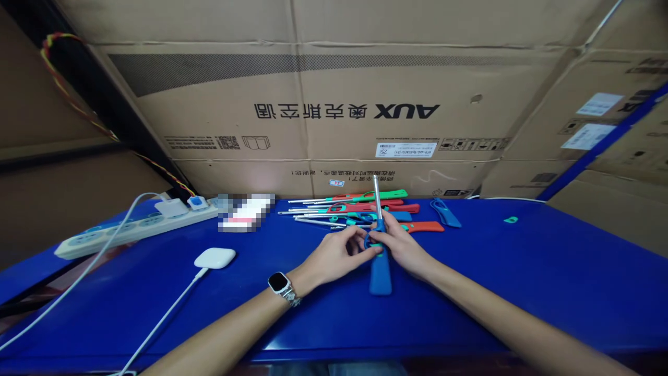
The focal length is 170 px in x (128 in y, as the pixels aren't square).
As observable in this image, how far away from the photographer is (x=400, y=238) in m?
0.255

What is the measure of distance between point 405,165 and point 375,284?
14.08 inches

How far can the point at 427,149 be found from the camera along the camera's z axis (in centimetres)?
41.4

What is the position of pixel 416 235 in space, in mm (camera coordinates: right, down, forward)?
(180, 146, 393)

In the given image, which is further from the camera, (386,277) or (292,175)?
(292,175)

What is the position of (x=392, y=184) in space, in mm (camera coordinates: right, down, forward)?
(159, -13, 498)

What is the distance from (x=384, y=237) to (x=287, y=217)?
264 millimetres

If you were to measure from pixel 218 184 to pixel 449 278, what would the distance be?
0.591 metres

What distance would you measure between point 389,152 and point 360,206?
0.193 m

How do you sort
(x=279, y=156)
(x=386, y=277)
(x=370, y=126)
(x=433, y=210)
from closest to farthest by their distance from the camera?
(x=386, y=277)
(x=370, y=126)
(x=279, y=156)
(x=433, y=210)

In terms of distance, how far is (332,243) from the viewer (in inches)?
10.22

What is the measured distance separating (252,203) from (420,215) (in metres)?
0.453

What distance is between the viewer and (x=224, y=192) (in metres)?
0.508

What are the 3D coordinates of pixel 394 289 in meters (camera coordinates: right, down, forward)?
(0.088, 0.213, 0.266)

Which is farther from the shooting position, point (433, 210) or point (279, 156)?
point (433, 210)

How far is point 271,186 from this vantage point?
49.3 centimetres

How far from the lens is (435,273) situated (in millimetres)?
220

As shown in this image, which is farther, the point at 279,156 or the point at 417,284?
the point at 279,156

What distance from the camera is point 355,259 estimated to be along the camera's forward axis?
0.253 metres

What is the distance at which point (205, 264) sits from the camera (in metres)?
0.299

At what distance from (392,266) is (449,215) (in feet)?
0.870

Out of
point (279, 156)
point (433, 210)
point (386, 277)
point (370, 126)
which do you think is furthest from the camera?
point (433, 210)

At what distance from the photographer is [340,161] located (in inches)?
17.35
